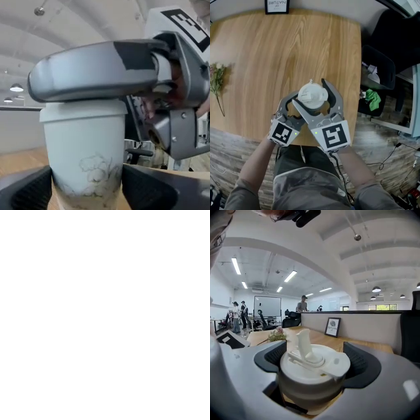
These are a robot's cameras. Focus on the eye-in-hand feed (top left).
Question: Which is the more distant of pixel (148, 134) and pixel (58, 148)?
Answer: Pixel (148, 134).

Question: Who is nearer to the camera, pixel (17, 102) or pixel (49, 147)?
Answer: Pixel (49, 147).

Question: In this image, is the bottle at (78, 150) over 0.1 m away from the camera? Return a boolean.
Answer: False

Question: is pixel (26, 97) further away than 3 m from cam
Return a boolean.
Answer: True

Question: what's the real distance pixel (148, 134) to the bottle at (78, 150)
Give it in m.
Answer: Approximately 0.086 m.

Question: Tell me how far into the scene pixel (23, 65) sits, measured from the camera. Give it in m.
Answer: Approximately 3.549 m.

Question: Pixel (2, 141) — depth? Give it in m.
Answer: Approximately 0.345 m.

